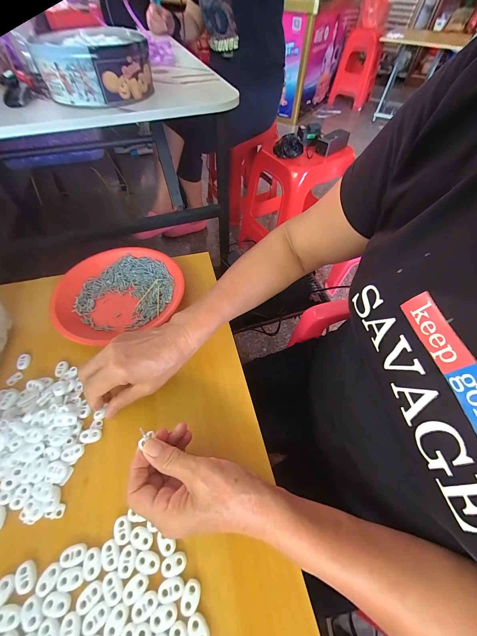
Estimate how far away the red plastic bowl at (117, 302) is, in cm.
41.7
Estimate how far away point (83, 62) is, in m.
0.44
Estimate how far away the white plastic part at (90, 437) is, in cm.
29.5
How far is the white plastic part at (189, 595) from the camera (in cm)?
22.3
